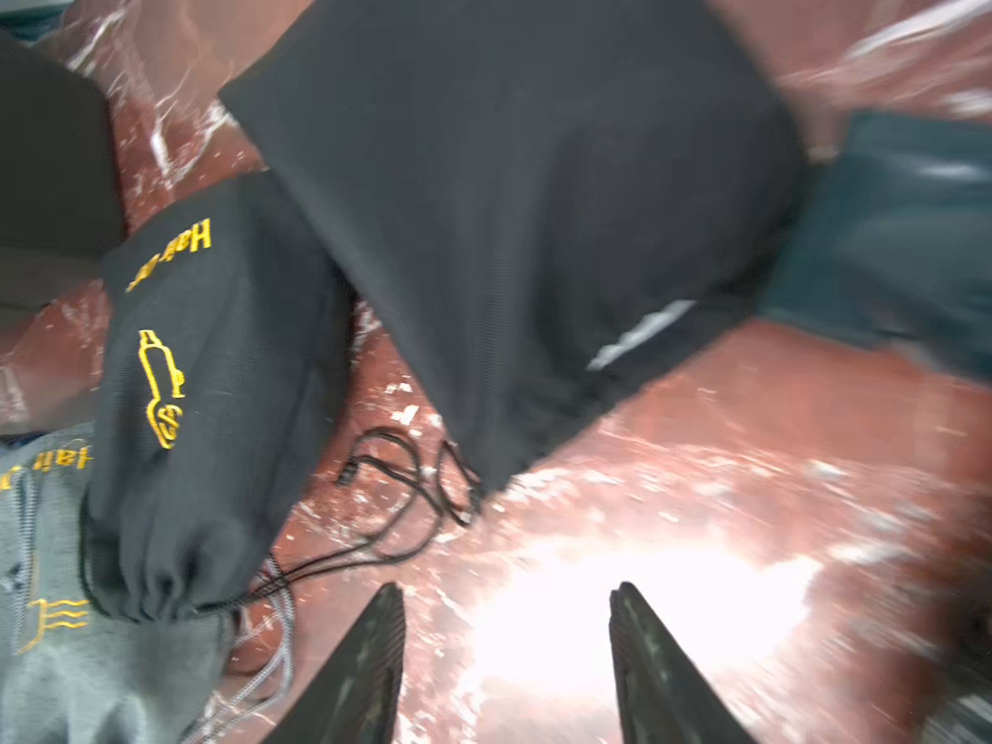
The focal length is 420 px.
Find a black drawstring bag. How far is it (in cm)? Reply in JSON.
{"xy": [227, 363], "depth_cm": 18.8}
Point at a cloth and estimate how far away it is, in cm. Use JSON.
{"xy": [70, 675], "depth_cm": 21.7}
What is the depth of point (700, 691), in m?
0.065
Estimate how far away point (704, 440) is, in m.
0.188
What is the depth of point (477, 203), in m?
0.189
